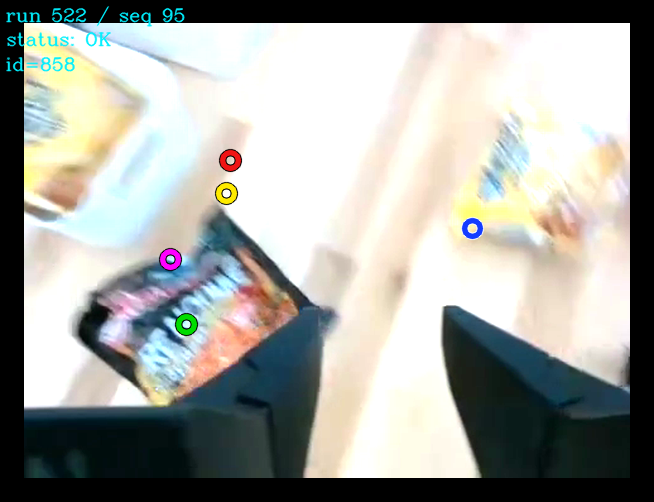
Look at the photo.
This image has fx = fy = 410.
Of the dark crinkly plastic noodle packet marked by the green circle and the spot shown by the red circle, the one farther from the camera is the spot shown by the red circle.
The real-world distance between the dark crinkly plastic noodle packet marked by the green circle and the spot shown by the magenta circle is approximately 4.7 cm.
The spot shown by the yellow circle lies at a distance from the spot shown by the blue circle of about 20.6 cm.
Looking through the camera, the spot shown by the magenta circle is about 28.1 cm away.
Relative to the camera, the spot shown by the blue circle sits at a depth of 32.1 cm.
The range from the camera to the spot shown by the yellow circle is 35.2 cm.
